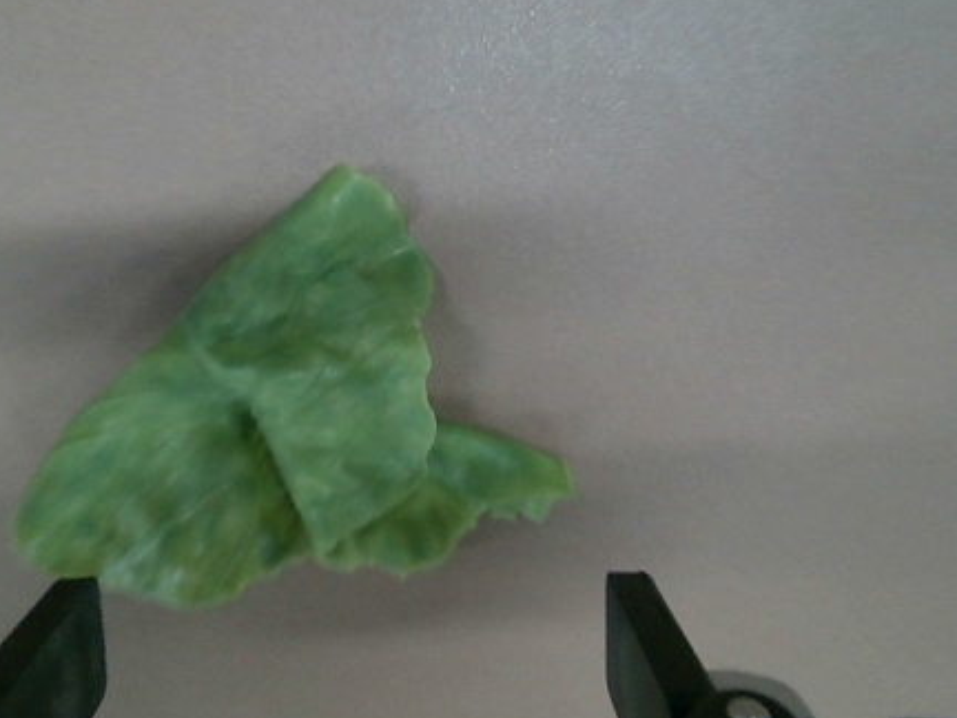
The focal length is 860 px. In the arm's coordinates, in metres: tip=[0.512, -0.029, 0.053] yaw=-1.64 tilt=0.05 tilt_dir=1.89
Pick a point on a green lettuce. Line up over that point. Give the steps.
Green lettuce: pixel (271, 437)
Where the gripper would land: (376, 487)
Gap right in the image ≈ -0.025 m
Gap up in the image ≈ 0.013 m
Image right, in the arm's axes = (cos(yaw), sin(yaw)) = (cos(-1.64), sin(-1.64)) = (-0.069, -0.998)
Image up, in the arm's axes = (-sin(yaw), cos(yaw)) = (0.998, -0.069)
Move = gap right × image right + gap up × image up = -0.025 × (-0.069, -0.998) + 0.013 × (0.998, -0.069) = (0.015, 0.024) m
Target = tip + move = (0.512, -0.029) + (0.015, 0.024) = (0.527, -0.005) m
Length of the move = √(0.015² + 0.024²) = 0.028 m
Already lined up (within 0.02 m)? 0.028 ≥ 0.02, so no
